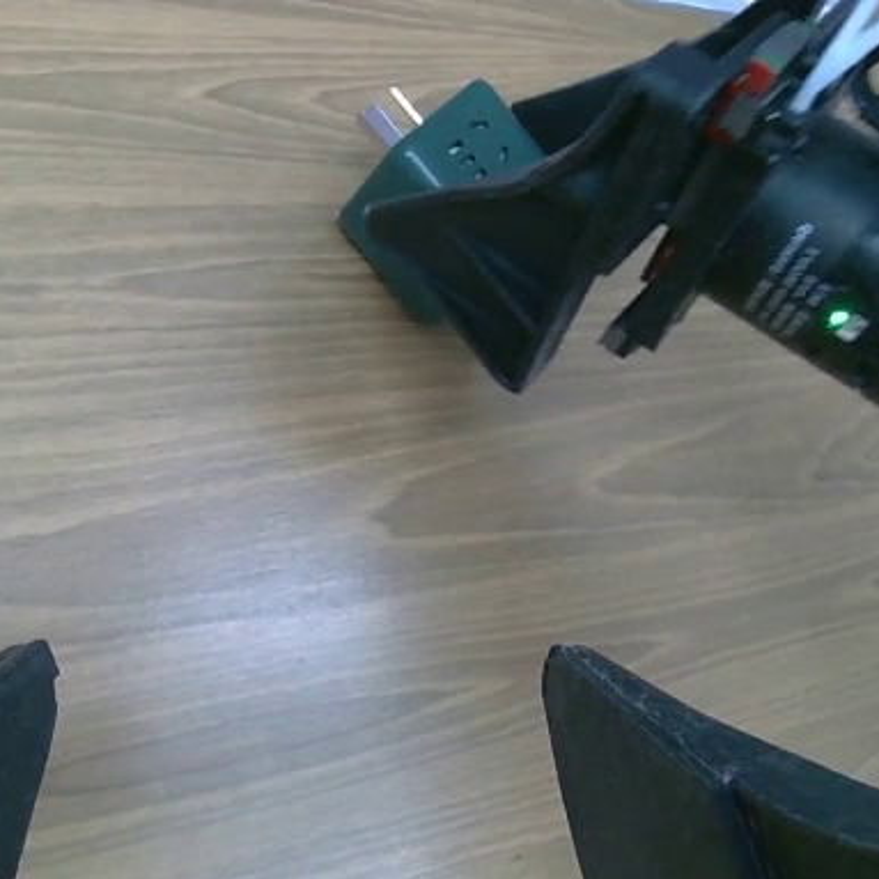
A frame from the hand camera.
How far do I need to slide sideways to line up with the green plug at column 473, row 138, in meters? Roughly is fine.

About 0.06 meters to the right.

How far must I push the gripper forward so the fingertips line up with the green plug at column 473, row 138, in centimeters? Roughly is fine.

23 centimeters in the pointing direction.

